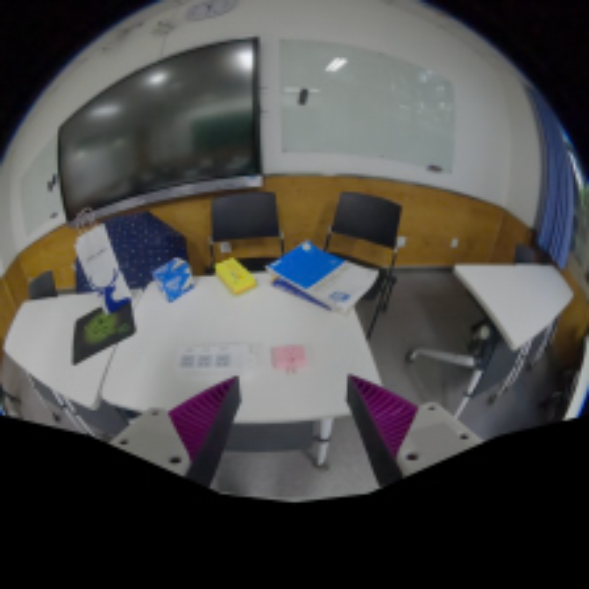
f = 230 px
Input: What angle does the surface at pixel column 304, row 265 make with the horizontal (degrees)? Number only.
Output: 3
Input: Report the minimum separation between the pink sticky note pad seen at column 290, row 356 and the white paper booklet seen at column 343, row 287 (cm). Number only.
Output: 15.0
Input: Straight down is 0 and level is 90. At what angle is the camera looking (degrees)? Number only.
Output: 50
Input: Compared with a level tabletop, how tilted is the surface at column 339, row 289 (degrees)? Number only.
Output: 7
